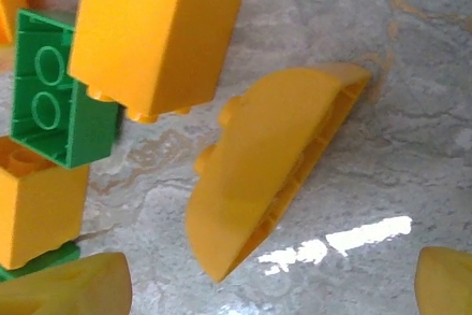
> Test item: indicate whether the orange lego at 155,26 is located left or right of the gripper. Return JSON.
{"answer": "left"}
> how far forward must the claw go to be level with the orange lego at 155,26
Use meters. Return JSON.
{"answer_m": 0.036}
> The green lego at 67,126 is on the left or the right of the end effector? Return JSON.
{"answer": "left"}
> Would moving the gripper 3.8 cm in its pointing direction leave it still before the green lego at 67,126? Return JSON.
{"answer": true}
